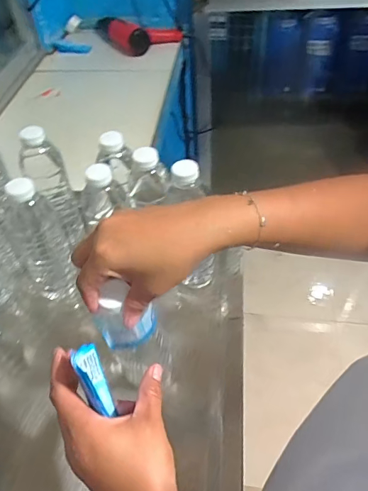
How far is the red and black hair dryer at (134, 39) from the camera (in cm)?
127.9
